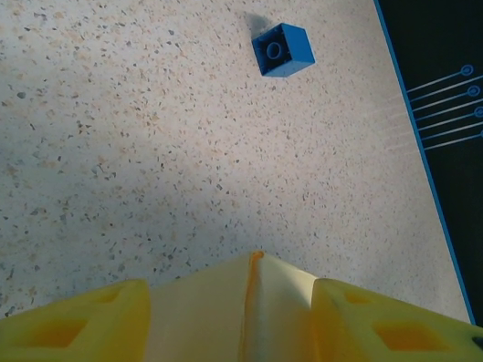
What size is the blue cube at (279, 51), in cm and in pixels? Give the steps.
Real size ≈ 4.6 cm
Edges: (257, 59), (308, 42)
Size in pixels = sqrt((308 - 257)^2 + (59 - 42)^2) = 54 px
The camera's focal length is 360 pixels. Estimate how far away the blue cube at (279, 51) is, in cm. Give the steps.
Distance = focal length * real size / size in pixels = 360 * 4.6 / 54 = 30.7 cm
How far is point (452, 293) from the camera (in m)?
0.527
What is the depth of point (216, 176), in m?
0.230
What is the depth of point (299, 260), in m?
0.271
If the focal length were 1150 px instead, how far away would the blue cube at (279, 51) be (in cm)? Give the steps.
Distance = focal length * real size / size in pixels = 1150 * 4.6 / 54 = 98.0 cm
